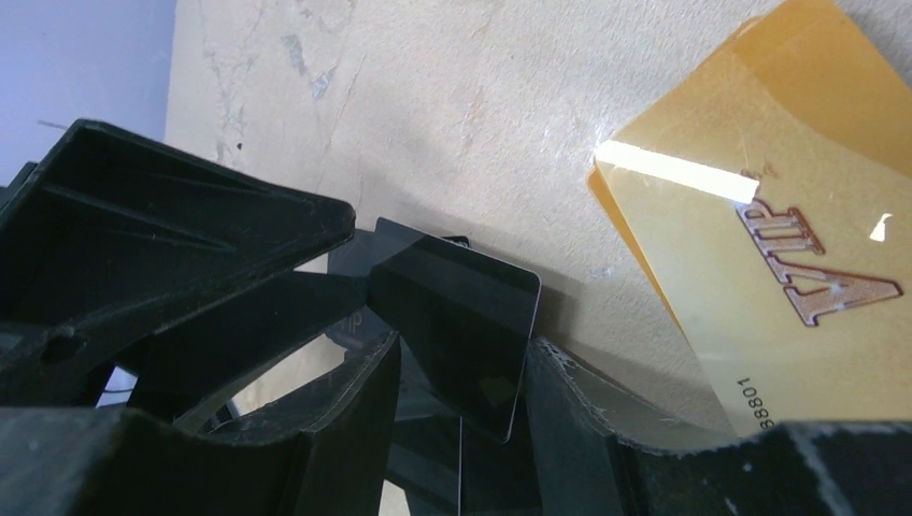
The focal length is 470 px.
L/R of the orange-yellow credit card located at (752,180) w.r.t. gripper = right
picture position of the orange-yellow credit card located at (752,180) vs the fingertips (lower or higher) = higher
